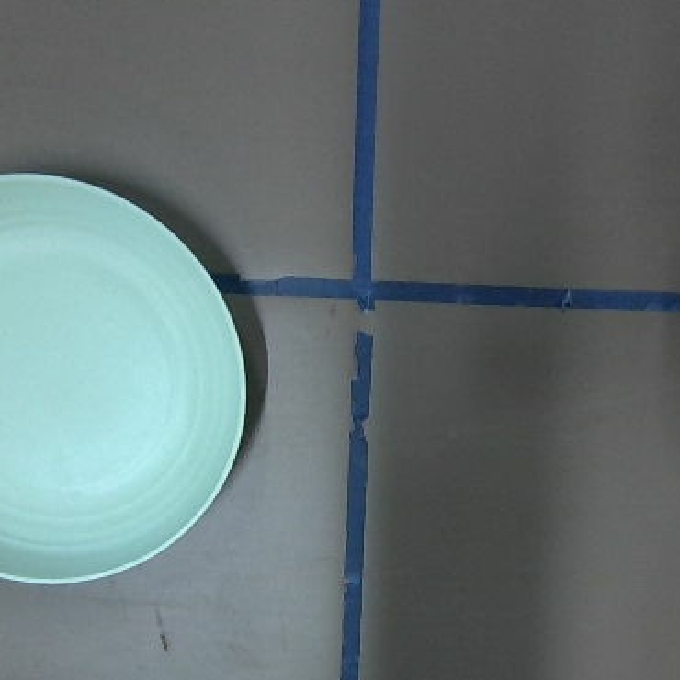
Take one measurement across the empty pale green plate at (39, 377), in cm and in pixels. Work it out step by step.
True span ≈ 20.3 cm
Edges: (38, 173), (38, 583)
Apparent span = 583 - 173 = 410 px
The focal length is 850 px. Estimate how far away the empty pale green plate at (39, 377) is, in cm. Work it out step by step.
Depth = focal length * true span / apparent span = 850 * 20.3 / 410 = 42.1 cm
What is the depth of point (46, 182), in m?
0.40
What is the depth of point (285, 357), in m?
0.45
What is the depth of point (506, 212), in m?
0.44
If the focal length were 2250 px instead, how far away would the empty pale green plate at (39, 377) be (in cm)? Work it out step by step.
Depth = focal length * true span / apparent span = 2250 * 20.3 / 410 = 111.4 cm
